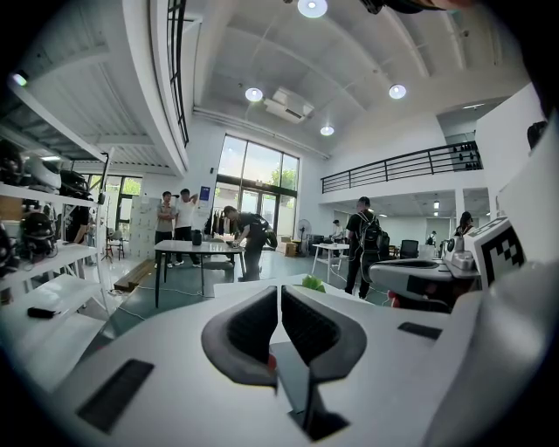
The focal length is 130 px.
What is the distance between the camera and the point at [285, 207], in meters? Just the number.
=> 5.83
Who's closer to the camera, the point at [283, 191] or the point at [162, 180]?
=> point at [162, 180]
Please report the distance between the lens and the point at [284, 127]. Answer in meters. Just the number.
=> 5.06
